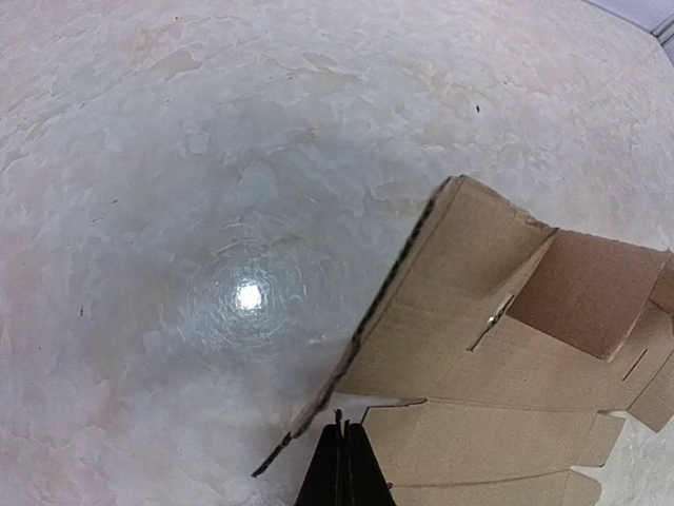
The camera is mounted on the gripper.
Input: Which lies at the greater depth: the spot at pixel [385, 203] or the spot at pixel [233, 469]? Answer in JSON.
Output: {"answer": "spot at pixel [385, 203]"}
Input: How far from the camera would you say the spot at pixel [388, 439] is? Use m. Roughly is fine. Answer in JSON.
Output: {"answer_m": 0.19}
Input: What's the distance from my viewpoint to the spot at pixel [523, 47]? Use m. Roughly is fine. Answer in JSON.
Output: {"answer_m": 0.31}
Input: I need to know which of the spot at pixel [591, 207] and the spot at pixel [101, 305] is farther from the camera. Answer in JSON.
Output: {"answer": "spot at pixel [591, 207]"}
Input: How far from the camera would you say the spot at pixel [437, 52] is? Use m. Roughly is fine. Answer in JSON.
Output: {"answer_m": 0.29}
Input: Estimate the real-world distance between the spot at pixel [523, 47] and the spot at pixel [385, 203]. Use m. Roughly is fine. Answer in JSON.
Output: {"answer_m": 0.26}
